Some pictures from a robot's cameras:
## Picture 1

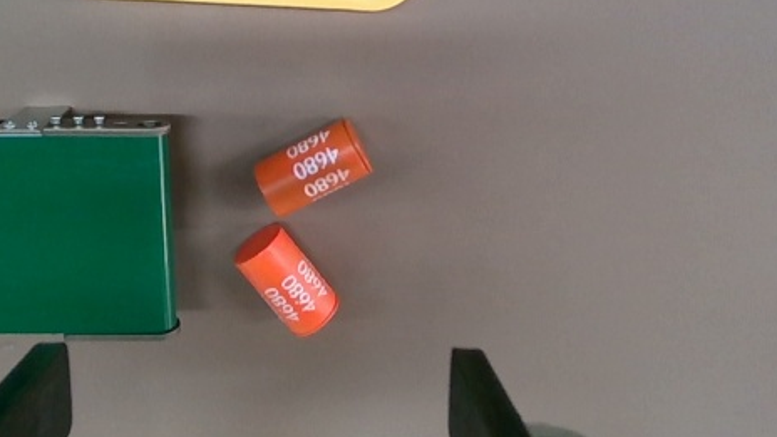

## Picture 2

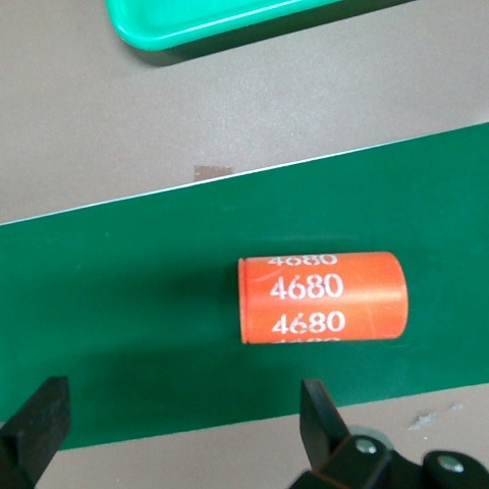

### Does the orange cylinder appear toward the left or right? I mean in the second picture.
right

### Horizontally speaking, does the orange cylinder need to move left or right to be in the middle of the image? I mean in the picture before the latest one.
right

